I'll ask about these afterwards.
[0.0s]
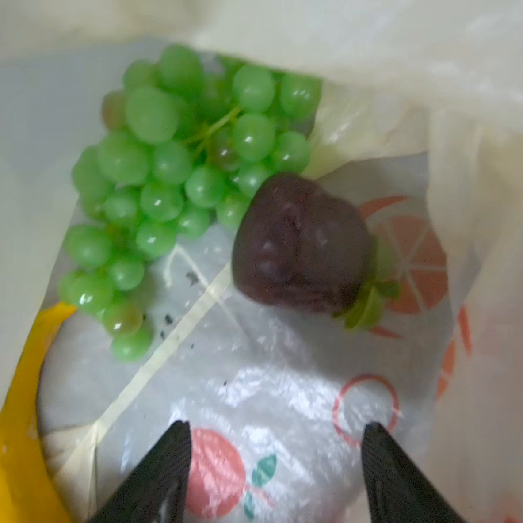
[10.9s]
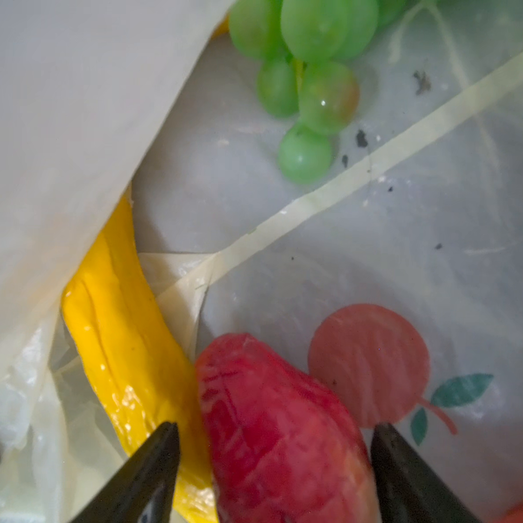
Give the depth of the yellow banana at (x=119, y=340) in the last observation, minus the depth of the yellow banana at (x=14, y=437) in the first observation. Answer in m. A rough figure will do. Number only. -0.06
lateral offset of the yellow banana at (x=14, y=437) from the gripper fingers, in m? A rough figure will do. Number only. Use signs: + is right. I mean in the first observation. -0.14
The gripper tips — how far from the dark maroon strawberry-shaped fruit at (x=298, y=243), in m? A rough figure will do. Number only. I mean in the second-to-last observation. 0.06
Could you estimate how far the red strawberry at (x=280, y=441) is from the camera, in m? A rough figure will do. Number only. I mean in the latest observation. 0.08
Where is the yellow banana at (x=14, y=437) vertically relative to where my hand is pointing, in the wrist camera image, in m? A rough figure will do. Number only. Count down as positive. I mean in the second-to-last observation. +0.06
